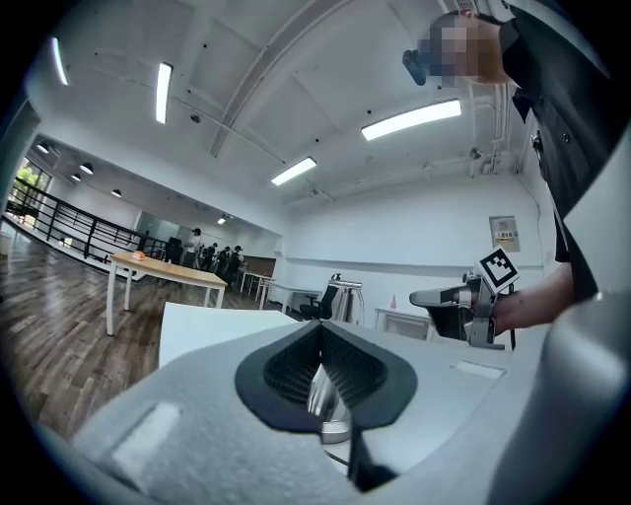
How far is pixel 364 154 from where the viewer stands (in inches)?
92.47

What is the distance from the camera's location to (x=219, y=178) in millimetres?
3058

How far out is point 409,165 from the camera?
2145 mm

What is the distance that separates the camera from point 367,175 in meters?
2.782

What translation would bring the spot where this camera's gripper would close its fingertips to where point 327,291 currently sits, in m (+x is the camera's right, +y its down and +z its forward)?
(0.192, 0.780, 2.628)

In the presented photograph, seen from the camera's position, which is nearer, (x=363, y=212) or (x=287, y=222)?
(x=363, y=212)

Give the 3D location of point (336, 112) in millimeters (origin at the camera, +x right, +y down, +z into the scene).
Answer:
(291, -2019, 1759)

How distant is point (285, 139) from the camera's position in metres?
2.419

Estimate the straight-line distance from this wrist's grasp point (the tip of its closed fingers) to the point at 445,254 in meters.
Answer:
2.535

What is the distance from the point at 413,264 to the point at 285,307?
2287mm

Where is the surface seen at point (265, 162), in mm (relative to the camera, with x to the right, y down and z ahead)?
(-1196, -1984, 3069)

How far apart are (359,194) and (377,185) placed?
0.447 metres

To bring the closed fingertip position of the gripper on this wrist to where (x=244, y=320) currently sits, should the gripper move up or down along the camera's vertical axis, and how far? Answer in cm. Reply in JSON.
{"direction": "down", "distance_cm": 28.5}

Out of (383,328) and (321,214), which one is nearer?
(383,328)

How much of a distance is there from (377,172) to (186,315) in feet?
10.673

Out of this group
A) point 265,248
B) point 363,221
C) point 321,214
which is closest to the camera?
point 363,221

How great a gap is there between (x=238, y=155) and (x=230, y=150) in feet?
0.720

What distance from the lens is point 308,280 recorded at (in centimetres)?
357.7

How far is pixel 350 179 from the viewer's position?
301.6 centimetres

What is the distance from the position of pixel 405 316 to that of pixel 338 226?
2245mm

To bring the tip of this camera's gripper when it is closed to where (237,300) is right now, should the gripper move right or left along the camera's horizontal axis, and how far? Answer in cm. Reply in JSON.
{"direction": "left", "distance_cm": 202.9}

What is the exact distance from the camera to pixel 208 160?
2.808 meters

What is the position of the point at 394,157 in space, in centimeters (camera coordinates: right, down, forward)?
(136.0, -158.5, 219.5)

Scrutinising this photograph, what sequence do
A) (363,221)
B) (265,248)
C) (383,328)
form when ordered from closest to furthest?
(383,328) < (363,221) < (265,248)

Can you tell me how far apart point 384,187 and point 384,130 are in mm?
1494

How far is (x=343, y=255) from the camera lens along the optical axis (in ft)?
9.913

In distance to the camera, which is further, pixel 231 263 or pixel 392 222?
pixel 231 263
